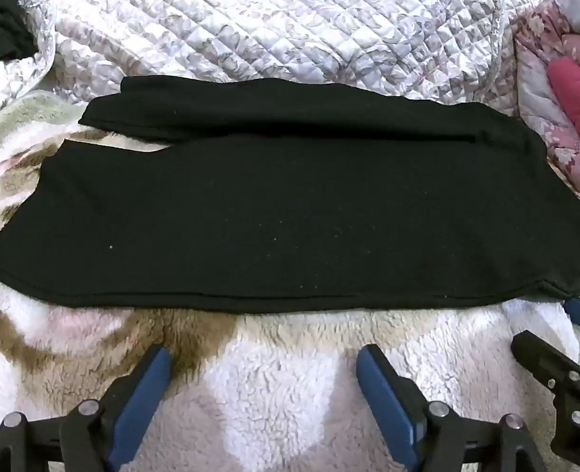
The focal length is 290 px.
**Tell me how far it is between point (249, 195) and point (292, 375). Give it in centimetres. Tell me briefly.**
Best guess: 11.1cm.

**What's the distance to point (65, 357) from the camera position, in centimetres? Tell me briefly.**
Roughly 9.9cm from the viewpoint.

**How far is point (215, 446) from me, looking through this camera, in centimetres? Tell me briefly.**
The depth is 8.2cm.

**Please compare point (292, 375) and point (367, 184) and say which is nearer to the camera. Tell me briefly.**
Closer: point (292, 375)

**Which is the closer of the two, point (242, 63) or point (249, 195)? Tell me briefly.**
Pretty sure it's point (249, 195).

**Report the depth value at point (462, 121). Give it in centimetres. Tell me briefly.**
27.2cm from the camera.

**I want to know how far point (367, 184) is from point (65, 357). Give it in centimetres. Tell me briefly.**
Roughly 20.6cm.

